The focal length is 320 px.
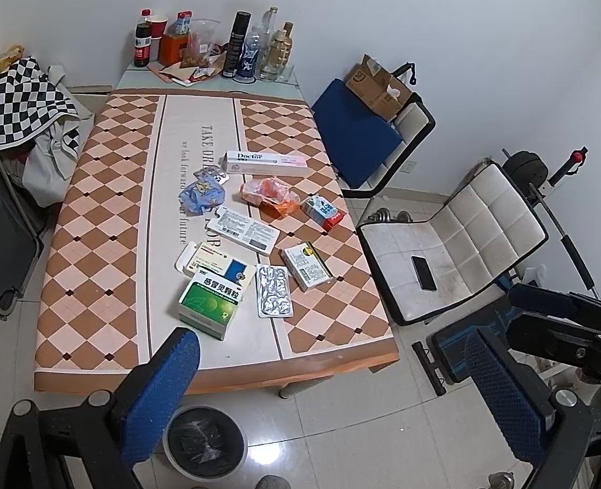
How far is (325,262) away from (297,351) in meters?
0.24

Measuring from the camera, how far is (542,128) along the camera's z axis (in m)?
1.85

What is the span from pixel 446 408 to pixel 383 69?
1.75 meters

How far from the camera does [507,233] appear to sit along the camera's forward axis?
1.18 m

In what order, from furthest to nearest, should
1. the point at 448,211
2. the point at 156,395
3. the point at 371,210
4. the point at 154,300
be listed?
1. the point at 371,210
2. the point at 448,211
3. the point at 154,300
4. the point at 156,395

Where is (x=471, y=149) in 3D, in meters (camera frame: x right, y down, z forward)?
(1.228, -0.685, 2.004)

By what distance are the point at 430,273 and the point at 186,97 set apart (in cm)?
123.8

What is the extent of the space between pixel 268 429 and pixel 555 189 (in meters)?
2.46

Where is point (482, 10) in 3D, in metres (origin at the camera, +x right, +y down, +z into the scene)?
(0.889, -1.191, 1.106)

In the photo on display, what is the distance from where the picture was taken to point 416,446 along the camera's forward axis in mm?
1286

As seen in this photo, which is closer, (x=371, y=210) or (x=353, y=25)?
(x=353, y=25)

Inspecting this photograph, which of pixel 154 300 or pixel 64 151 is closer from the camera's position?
pixel 154 300

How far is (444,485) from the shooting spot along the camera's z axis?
1170 mm

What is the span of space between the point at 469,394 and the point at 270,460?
3.894 feet

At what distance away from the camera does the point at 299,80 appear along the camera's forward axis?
1.42 m

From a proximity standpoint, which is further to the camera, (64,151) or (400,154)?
(400,154)

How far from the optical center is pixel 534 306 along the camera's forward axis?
0.21 metres

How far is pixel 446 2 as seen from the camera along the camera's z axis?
108.8cm

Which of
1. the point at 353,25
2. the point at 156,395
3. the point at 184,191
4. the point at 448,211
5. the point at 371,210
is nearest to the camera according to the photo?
the point at 156,395

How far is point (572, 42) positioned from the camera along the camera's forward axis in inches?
46.52

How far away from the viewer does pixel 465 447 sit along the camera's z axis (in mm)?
1323

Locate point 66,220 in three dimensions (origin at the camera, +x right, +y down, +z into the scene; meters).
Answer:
(-0.563, -0.052, 0.615)

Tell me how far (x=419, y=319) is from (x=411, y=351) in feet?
1.70
